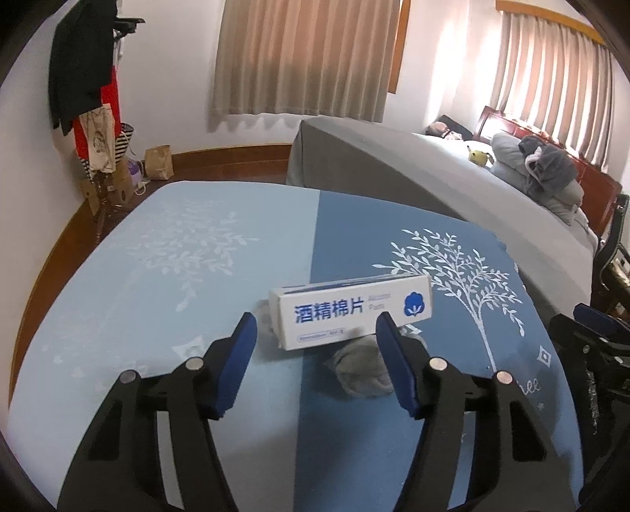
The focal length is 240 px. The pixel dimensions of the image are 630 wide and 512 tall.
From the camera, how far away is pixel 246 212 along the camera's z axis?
0.292 m

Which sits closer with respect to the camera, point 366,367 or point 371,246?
point 366,367

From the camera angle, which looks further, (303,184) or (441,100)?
(441,100)

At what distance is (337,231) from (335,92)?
6.300ft

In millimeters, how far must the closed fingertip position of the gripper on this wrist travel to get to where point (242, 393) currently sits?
70

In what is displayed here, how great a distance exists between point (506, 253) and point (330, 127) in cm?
118.7

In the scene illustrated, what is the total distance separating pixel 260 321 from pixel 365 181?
2.914 feet

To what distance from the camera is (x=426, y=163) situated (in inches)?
33.22

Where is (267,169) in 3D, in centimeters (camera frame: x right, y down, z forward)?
(-42.1, -75.9, 191.9)

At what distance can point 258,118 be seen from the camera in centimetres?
166.6

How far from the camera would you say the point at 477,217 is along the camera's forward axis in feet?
1.849

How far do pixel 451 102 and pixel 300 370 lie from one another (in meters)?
3.378

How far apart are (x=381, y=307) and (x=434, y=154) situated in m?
1.230

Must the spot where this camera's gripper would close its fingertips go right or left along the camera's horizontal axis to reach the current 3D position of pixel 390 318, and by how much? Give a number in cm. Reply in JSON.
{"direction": "right", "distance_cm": 3.4}

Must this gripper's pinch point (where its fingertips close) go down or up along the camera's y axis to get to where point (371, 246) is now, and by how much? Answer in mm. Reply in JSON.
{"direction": "up", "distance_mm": 49}

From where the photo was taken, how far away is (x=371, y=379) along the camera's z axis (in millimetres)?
119

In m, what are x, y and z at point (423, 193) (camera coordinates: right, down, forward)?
(0.332, -0.205, 0.690)

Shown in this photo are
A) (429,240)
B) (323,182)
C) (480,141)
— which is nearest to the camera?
(429,240)

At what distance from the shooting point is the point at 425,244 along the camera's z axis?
29.0 cm

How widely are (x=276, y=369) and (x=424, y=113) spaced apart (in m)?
3.001

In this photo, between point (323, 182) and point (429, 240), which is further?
point (323, 182)

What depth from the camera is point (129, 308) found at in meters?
0.160

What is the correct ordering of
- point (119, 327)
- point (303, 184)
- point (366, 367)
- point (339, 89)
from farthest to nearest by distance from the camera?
point (339, 89), point (303, 184), point (119, 327), point (366, 367)

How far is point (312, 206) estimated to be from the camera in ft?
1.047

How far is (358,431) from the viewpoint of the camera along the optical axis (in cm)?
12.0

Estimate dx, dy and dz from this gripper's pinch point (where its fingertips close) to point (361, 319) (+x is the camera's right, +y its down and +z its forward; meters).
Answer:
(0.025, 0.000, 0.004)

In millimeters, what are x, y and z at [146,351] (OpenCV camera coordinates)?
(-127, 68, 137)
